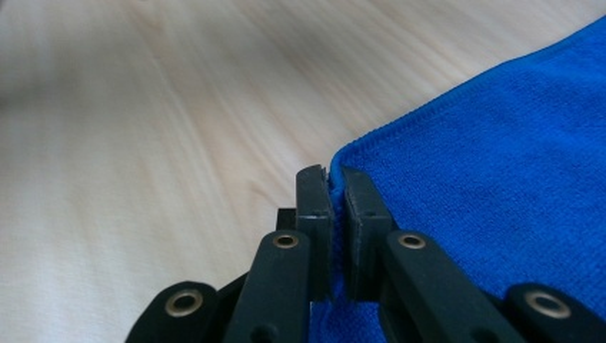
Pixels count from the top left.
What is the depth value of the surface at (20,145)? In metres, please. 0.166
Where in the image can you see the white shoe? White shoe not visible.
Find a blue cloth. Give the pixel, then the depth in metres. (500,165), 0.138 metres
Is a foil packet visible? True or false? False.
